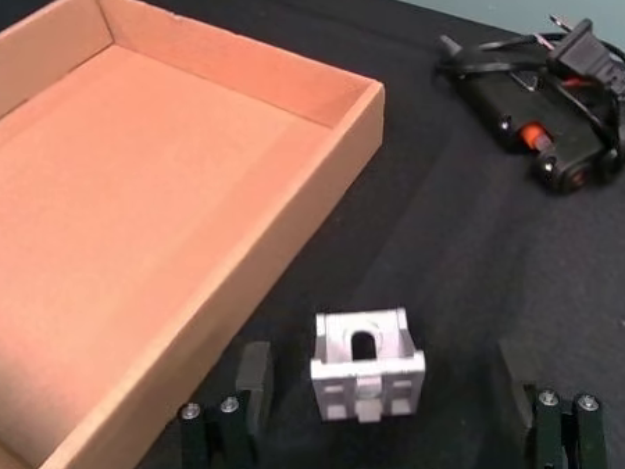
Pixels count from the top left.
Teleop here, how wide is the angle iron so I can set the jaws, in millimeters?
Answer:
Around 36 millimetres
